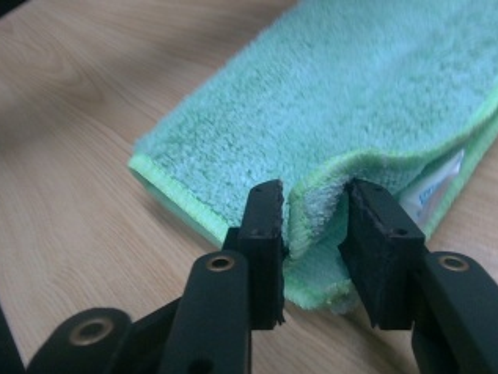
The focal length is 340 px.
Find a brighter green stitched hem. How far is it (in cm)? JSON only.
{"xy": [175, 197], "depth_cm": 14.1}
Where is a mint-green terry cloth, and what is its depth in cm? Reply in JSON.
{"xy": [369, 91], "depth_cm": 15.0}
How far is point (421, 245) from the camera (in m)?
0.07
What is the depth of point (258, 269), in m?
0.07
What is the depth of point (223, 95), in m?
0.17
